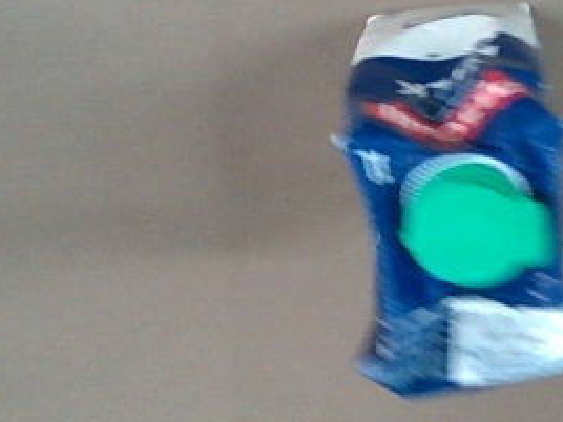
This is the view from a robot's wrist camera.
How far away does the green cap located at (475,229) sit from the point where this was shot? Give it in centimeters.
20.3 centimeters
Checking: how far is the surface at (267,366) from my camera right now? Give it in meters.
0.458 meters
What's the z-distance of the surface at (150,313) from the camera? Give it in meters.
0.457 meters
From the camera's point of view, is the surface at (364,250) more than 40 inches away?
no
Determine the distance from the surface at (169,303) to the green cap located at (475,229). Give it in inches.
10.9 inches
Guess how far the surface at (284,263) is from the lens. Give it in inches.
17.0 inches
